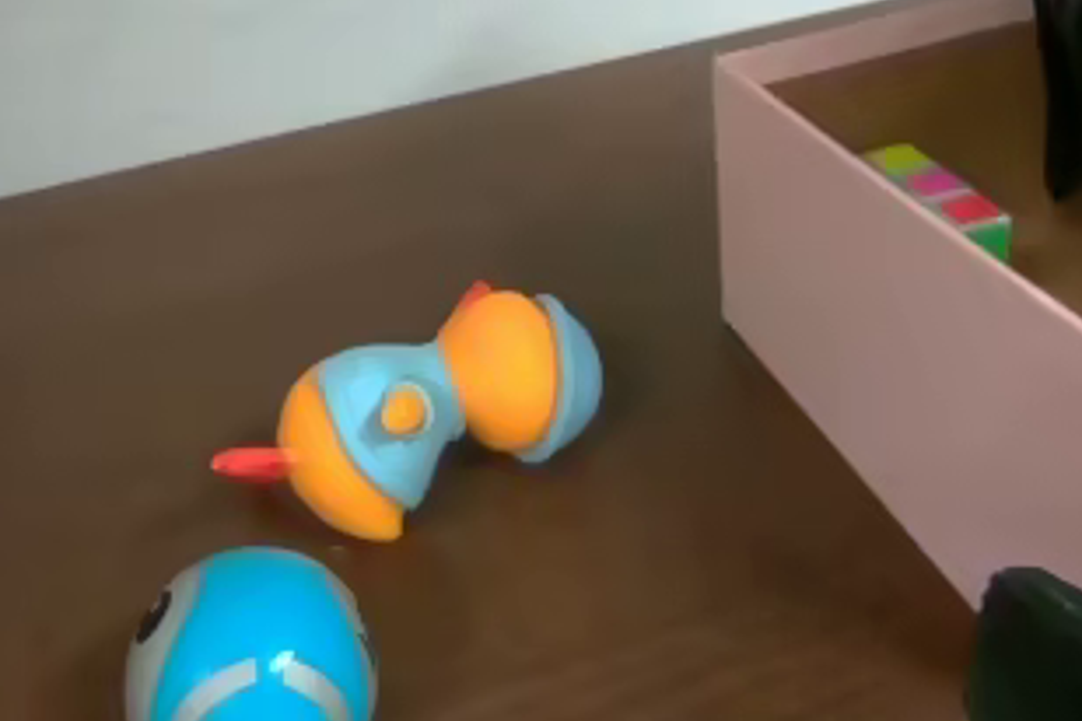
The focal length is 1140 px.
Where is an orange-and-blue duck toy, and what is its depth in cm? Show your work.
Location: (495, 386)
Edge pixels: (292, 485), (583, 333)
Size in pixels = √((583 − 292)² + (485 − 333)²) = 328 px
Physical size ≈ 10.0 cm
Distance = focal length × physical size / size in pixels = 1140 × 10.0 / 328 = 34.8 cm
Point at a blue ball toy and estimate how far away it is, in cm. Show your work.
Location: (246, 656)
Edge pixels: (127, 679), (372, 679)
Size in pixels = 372 − 127 = 245 px
Physical size ≈ 5.6 cm
Distance = focal length × physical size / size in pixels = 1140 × 5.6 / 245 = 26.1 cm
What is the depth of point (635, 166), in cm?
53.3
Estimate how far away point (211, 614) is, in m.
0.259
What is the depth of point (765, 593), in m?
0.310
